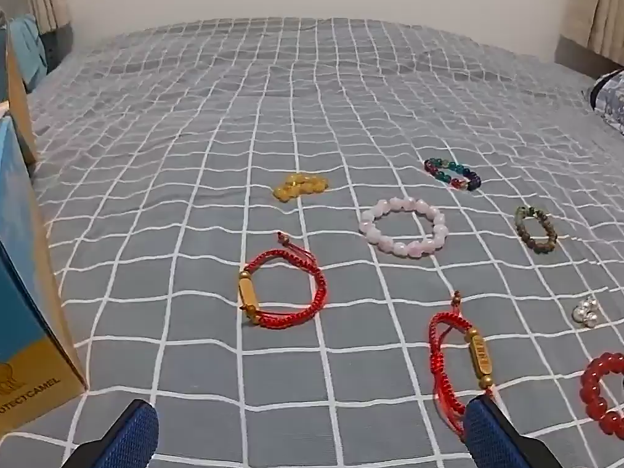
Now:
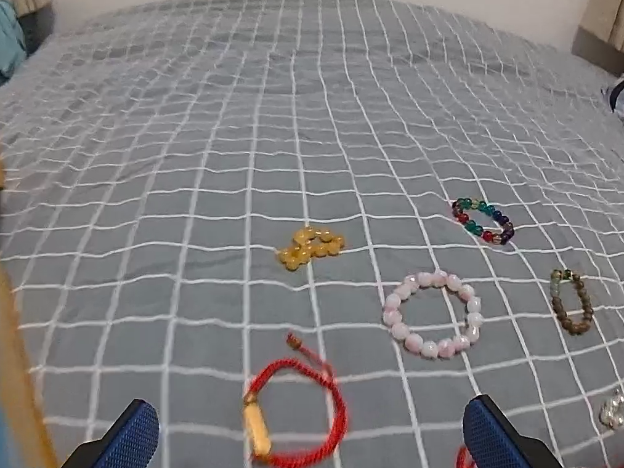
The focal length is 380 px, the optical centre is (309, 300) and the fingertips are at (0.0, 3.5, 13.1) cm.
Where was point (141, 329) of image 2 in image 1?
[157, 235]
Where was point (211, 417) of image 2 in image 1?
[210, 288]
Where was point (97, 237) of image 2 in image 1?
[121, 187]
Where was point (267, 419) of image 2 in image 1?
[258, 291]
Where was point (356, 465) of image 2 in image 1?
[334, 327]
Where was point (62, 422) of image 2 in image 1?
[79, 302]
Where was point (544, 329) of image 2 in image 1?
[509, 246]
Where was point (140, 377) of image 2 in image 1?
[153, 261]
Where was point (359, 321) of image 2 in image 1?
[339, 229]
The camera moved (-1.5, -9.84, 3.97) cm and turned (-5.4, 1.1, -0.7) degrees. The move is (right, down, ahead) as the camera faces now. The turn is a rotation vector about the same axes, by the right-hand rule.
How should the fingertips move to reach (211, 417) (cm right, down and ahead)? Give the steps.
Same point in image 1: (210, 288)
Lens distortion: small
Without the rotation = (210, 288) rotated by (5.4, -1.1, 0.7) degrees = (202, 251)
Parallax in y = 251 - 417 = -166 px
Pixels from centre = 251 - 300 = -49 px
Depth = (focal length * move down - pixels from centre * move ahead) / parallax = (380 * (-9.84) - (-49) * 3.97) / (-166) = (-3739.2 - (-194.53)) / (-166) = -3544.67 / (-166) = 21.4 cm
Right of the camera ≈ -5.8 cm
Down from the camera ≈ 7.0 cm
Offset = (right, down, depth) - fingertips = (-5.8, 7.0, 21.4) - (0.0, 3.5, 13.1) = (-5.8, 3.5, 8.3) cm
Between the fingers? no
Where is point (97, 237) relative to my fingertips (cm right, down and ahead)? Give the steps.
Same point in image 1: (121, 187)
Lens distortion: too large to triangulate
Depth ≈ 29.0 cm
Right of the camera ≈ -18.5 cm
Down from the camera ≈ -5.5 cm
Offset = (right, down, depth) - fingertips = (-18.5, -5.5, 29.0) - (0.0, 3.5, 13.1) = (-18.5, -9.0, 15.9) cm
Between the fingers? no
